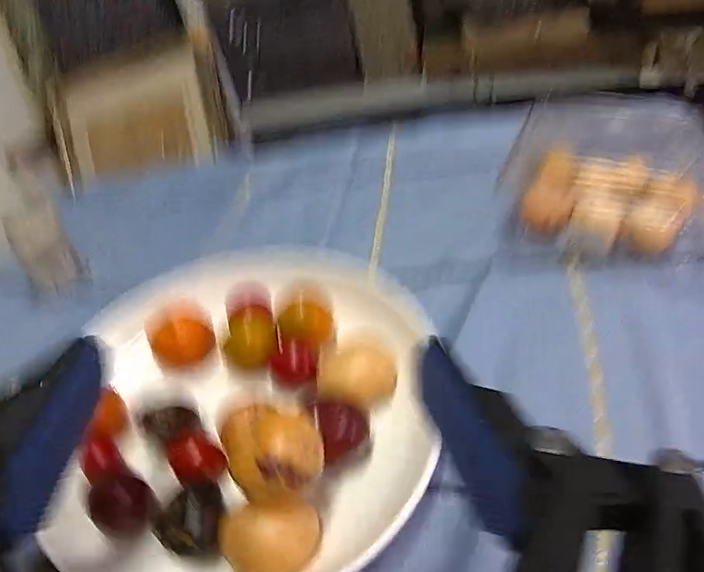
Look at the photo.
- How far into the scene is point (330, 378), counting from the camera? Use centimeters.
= 26
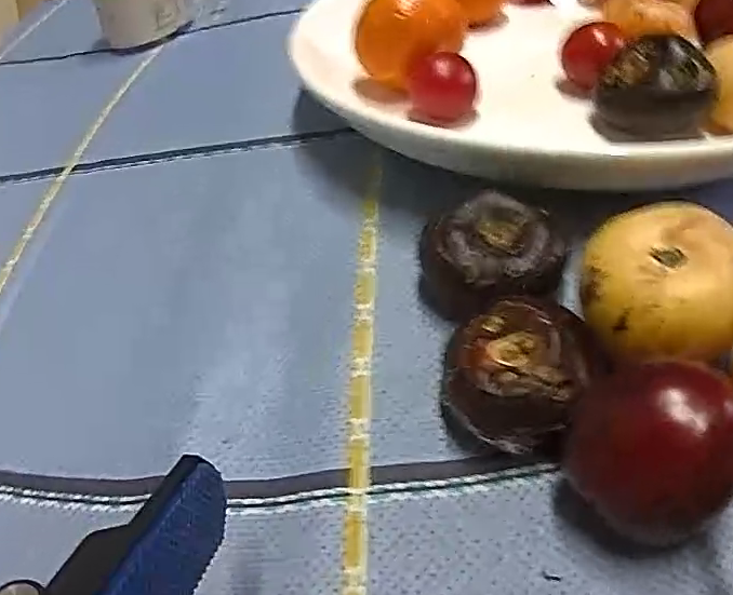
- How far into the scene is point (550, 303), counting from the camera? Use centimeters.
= 16
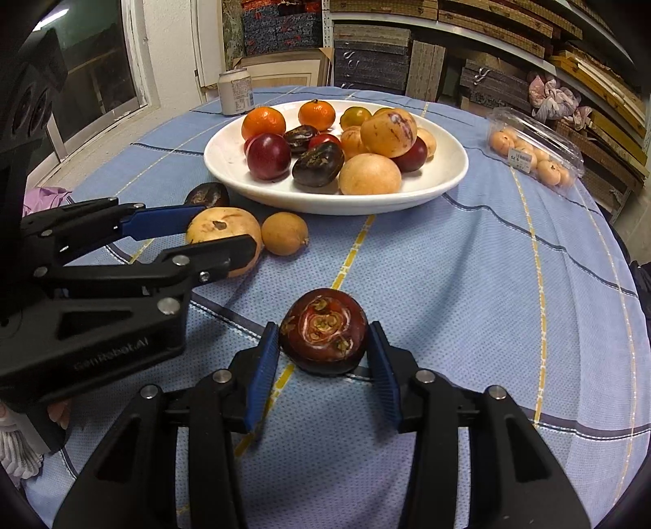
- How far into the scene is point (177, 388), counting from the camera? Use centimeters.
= 11
